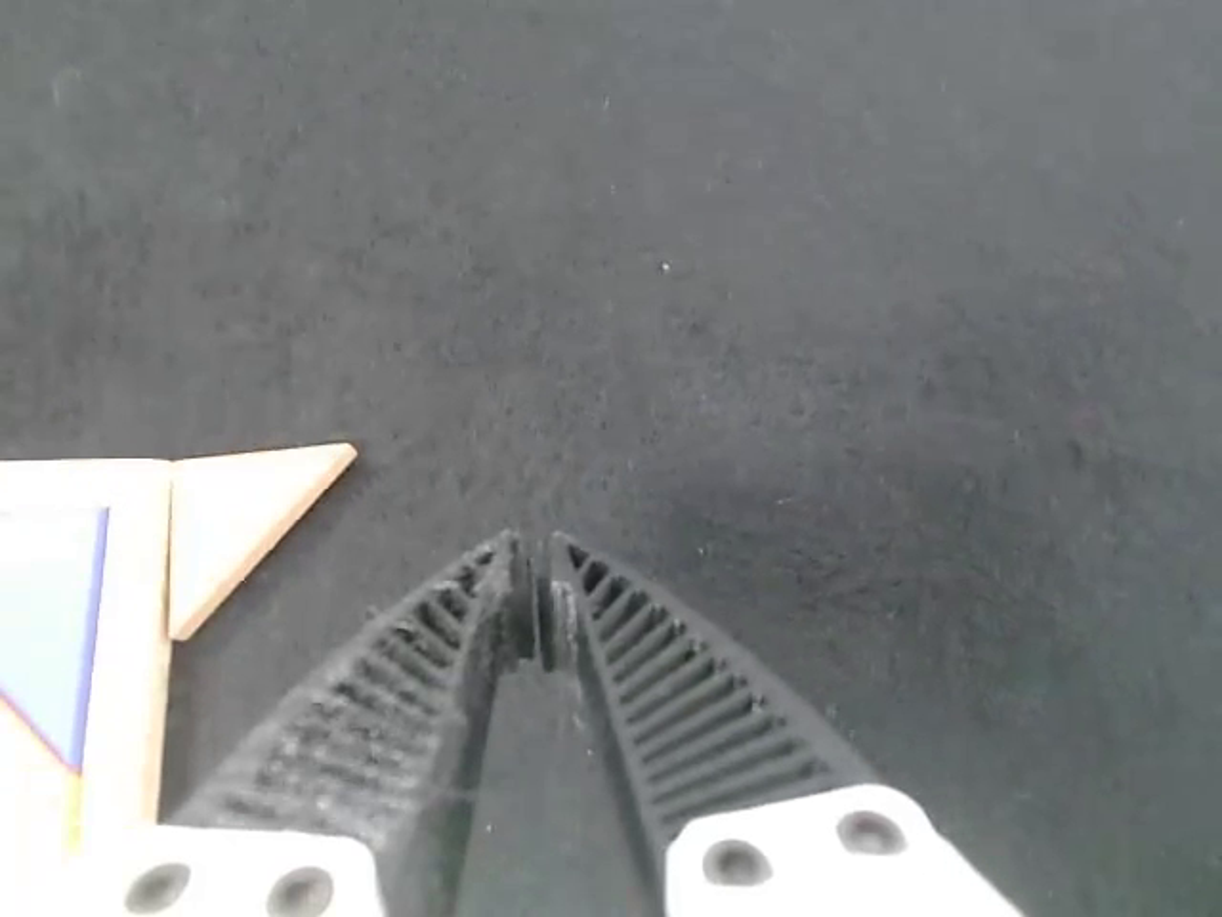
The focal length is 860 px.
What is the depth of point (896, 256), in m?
0.21
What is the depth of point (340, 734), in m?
0.09
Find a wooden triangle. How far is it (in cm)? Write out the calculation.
Position in the image: (239, 512)
Endpoints: (174, 461), (270, 549)
Apparent span = √((270 − 174)² + (549 − 461)²) = 130 px
Physical span ≈ 2.6 cm
Depth = focal length × physical span ÷ apparent span = 860 × 2.6 ÷ 130 = 17.2 cm
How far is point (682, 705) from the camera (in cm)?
9.5
